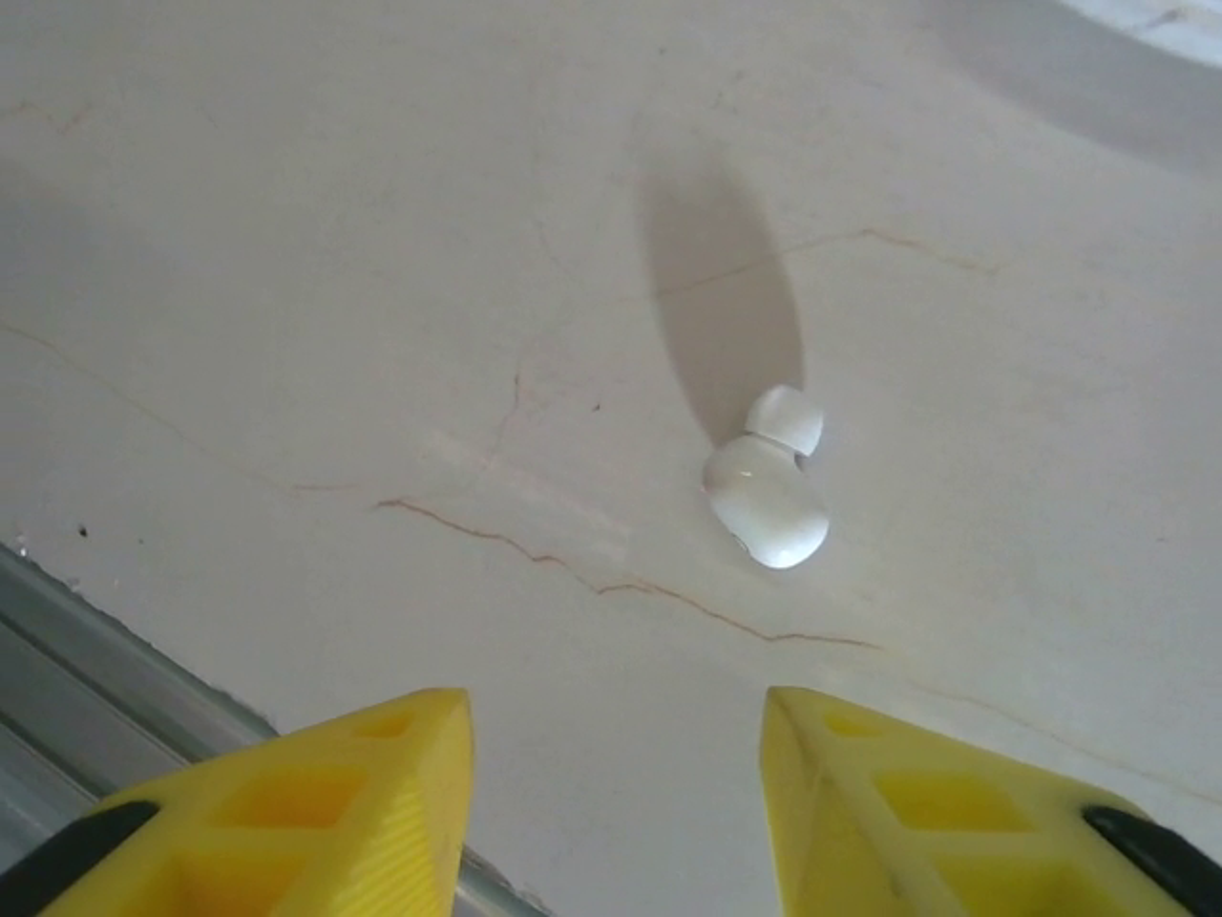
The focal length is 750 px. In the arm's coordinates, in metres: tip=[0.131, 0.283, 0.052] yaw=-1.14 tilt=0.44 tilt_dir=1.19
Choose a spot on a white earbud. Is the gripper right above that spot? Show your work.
White earbud: pixel (760, 497)
Going straight down, the gripper lands at: (689, 616)
Offset right in the image: about 0.014 m
Offset up in the image: about 0.025 m
Image right, in the arm's axes = (cos(yaw), sin(yaw)) = (cos(-1.14), sin(-1.14)) = (0.418, -0.909)
Image up, in the arm's axes = (-sin(yaw), cos(yaw)) = (0.909, 0.418)
Move = offset right * image right + offset up * image up = 0.014 * (0.418, -0.909) + 0.025 * (0.909, 0.418) = (0.029, -0.002) m
Goal = tip + move = (0.131, 0.283) + (0.029, -0.002) = (0.160, 0.281) m
Distance to move = sqrt(0.029^2 + (-0.002)^2) = 0.029 m
Lined up (within 0.02 m)? 0.029 >= 0.02, so no
